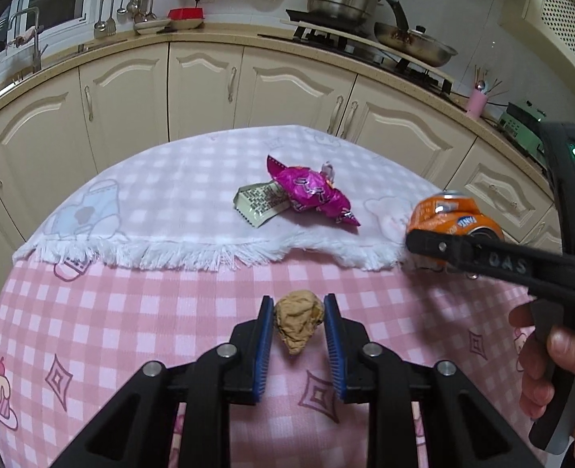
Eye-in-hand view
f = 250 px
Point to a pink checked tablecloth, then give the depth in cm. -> (134, 314), 12.4 centimeters
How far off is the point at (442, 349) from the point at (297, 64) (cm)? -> About 81.7 centimeters.
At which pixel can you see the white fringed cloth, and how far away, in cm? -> (166, 185), 20.0 centimeters
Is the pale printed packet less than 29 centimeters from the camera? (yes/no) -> Yes.
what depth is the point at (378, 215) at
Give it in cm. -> About 22.6 centimeters.
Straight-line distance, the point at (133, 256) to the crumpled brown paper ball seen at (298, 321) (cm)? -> About 12.0 centimeters.
